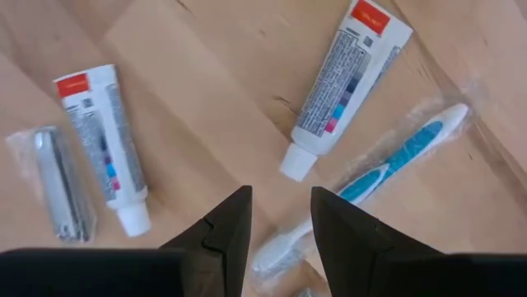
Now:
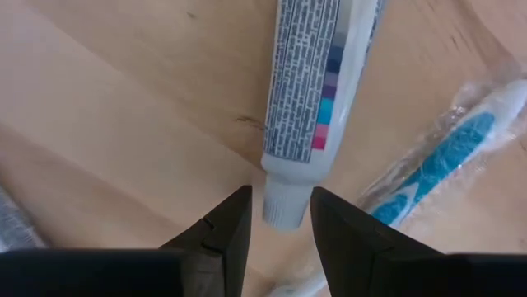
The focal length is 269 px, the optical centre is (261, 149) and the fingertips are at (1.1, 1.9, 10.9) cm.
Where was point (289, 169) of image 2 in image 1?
[308, 139]
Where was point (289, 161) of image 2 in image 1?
[309, 132]
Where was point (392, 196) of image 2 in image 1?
[371, 170]
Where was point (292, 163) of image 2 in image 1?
[311, 135]
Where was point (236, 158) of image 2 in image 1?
[271, 125]
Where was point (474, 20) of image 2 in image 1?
[433, 62]
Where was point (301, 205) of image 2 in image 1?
[309, 165]
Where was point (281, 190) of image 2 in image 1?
[299, 152]
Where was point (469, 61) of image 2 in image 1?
[428, 85]
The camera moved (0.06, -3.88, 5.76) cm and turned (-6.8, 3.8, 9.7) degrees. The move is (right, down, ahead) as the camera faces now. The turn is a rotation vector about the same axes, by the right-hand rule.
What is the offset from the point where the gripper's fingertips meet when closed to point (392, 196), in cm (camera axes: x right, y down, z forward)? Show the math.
In image 1: (371, 170)
Lens distortion: small
Without the rotation = (371, 170) rotated by (6.8, -3.8, -9.7) degrees = (350, 121)
Shift in y = 121 - 196 = -75 px
Pixels from centre = 121 - 149 = -28 px
Depth = (focal length * move down - pixels from centre * move ahead) / shift = (269 * (-3.88) - (-28) * 5.76) / (-75) = (-1043.72 - (-161.28)) / (-75) = -882.44 / (-75) = 11.8 cm
Right of the camera = (x - centre x) * depth / focal length = (392 - 261) * 11.8 / 269 = 5.7 cm
Down from the camera = (y - centre y) * depth / focal length = (196 - 149) * 11.8 / 269 = 2.1 cm
From the fingertips = (right, down, depth) - fingertips = (5.7, 2.1, 11.8) - (1.1, 1.9, 10.9) = (4.6, 0.2, 0.9) cm
Would the fingertips close on that exact spot? maybe
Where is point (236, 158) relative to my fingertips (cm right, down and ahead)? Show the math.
In image 1: (271, 125)
Lens distortion: small
Without the rotation = (271, 125) rotated by (6.8, -3.8, -9.7) degrees = (246, 93)
Shift in y = 93 - 158 = -65 px
Pixels from centre = 93 - 149 = -56 px
Depth = (focal length * move down - pixels from centre * move ahead) / shift = (269 * (-3.88) - (-56) * 5.76) / (-65) = (-1043.72 - (-322.56)) / (-65) = -721.16 / (-65) = 11.1 cm
Right of the camera = (x - centre x) * depth / focal length = (236 - 261) * 11.1 / 269 = -1.0 cm
Down from the camera = (y - centre y) * depth / focal length = (158 - 149) * 11.1 / 269 = 0.4 cm
From the fingertips = (right, down, depth) - fingertips = (-1.0, 0.4, 11.1) - (1.1, 1.9, 10.9) = (-2.1, -1.5, 0.2) cm
Would the fingertips close on that exact spot? maybe
